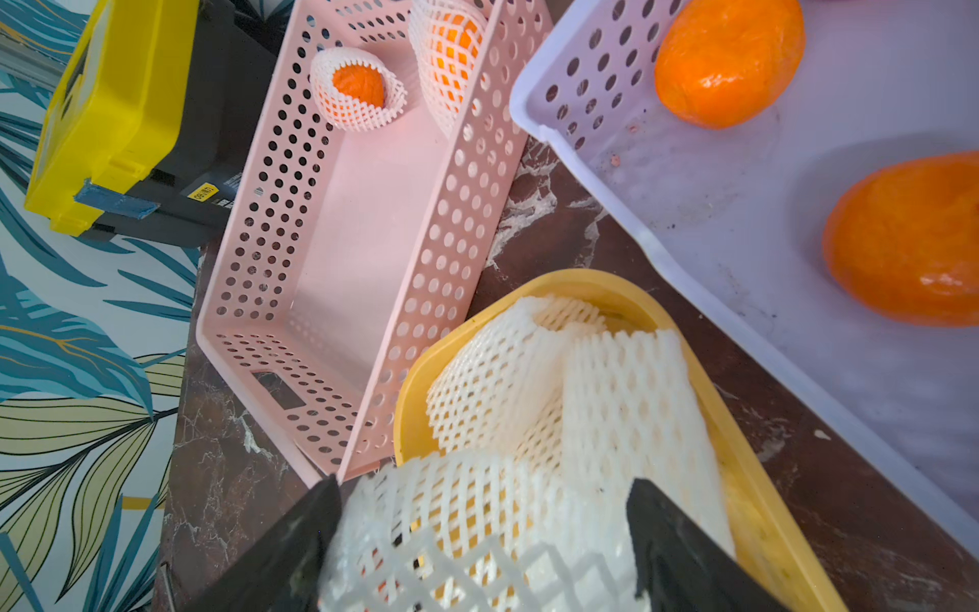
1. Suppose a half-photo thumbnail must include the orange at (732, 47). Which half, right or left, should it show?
right
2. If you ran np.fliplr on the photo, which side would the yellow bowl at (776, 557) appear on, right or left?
left
